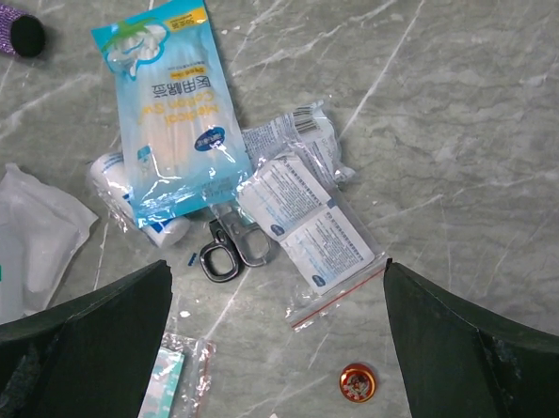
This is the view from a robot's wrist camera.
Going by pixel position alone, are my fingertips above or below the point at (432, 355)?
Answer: Above.
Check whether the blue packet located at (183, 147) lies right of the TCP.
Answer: No.
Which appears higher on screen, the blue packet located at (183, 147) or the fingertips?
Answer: The blue packet located at (183, 147).
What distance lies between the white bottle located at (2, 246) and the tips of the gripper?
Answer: 25.9 centimetres.
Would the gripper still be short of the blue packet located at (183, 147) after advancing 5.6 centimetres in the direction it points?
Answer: Yes.
